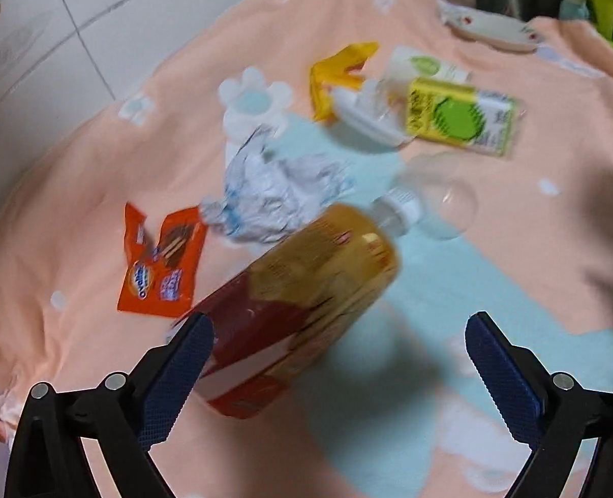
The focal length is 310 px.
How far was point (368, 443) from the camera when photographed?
0.529 feet

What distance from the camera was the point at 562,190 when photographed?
20.8 centimetres

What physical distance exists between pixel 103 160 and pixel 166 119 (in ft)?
0.255

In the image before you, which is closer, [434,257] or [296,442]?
[296,442]

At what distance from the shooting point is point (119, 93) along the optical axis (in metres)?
0.259

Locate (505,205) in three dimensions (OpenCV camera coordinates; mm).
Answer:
(163, -34, 220)

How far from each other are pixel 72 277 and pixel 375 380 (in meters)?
0.303

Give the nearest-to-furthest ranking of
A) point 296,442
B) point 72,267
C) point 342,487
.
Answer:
point 342,487 < point 296,442 < point 72,267

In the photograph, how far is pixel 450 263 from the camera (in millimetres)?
209

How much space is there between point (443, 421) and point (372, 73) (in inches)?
15.22

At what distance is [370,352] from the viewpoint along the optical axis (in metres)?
0.193

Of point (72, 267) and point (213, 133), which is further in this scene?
point (213, 133)

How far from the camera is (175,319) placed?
243 mm

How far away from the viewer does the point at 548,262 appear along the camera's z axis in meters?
0.183

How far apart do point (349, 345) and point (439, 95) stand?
0.720 feet

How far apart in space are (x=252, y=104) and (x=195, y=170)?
0.102 metres

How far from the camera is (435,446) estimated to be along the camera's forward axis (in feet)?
0.489

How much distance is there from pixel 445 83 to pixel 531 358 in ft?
0.857

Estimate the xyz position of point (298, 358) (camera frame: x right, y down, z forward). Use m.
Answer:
(-0.005, 0.059, 0.164)

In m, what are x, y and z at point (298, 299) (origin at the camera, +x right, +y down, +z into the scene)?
(-0.004, 0.026, 0.158)

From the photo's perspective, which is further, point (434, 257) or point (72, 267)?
point (72, 267)

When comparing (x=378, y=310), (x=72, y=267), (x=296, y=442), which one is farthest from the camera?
(x=72, y=267)

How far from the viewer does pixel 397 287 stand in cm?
21.2
